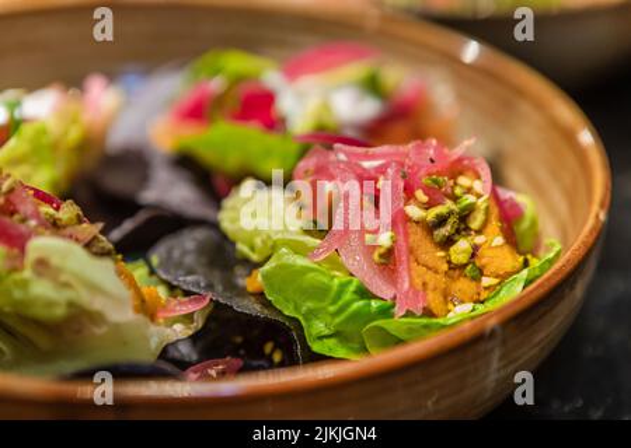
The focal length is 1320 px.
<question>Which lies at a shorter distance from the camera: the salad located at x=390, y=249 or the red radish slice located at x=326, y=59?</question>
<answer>The salad</answer>
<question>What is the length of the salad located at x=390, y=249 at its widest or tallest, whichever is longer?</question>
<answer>Approx. 8.0 centimetres</answer>
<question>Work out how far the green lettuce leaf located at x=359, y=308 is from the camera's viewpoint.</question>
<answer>Approx. 32.4 centimetres</answer>
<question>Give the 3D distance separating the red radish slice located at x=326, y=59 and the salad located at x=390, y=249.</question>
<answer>Approx. 16.0 centimetres</answer>
